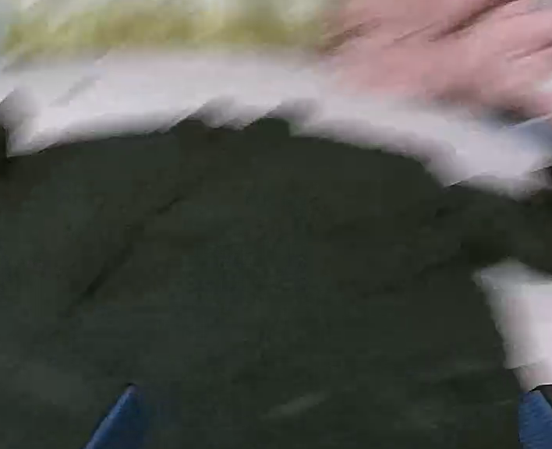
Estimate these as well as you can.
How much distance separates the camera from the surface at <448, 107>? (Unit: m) Close to 0.984 m.
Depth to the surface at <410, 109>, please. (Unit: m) The surface at <410, 109> sits about 0.950 m away.
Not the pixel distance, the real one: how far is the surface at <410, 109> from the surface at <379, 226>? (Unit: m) Looks like 0.613 m.
